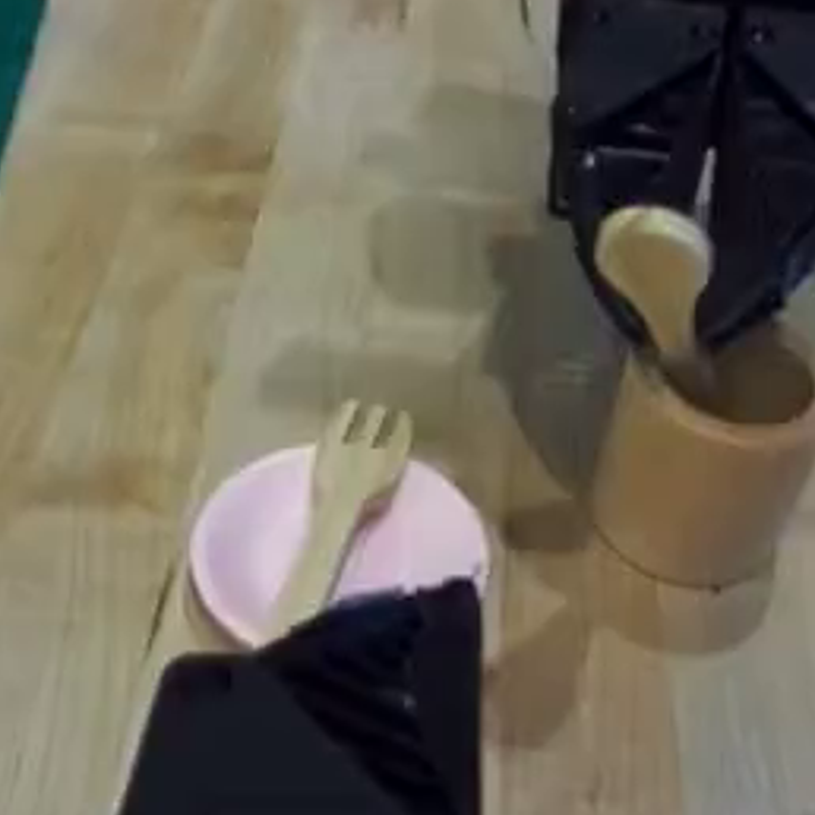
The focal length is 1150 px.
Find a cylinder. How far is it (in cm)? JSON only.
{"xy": [706, 462], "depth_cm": 30.1}
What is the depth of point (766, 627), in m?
0.326
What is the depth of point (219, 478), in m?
0.338
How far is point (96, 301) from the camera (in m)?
0.384
